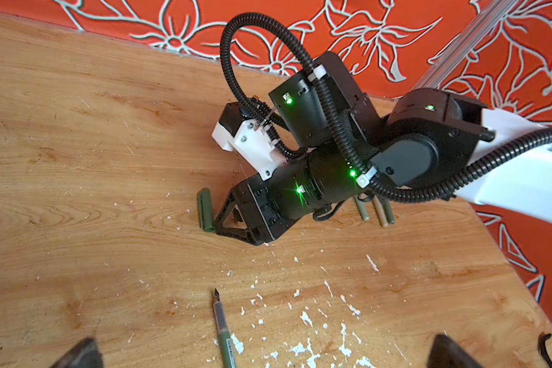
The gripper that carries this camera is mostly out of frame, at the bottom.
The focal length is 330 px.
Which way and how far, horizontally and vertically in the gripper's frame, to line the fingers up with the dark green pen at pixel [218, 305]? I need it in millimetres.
It's 43mm left and 201mm down in the gripper's frame.
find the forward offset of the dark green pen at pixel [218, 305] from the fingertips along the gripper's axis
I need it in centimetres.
19.7cm more.
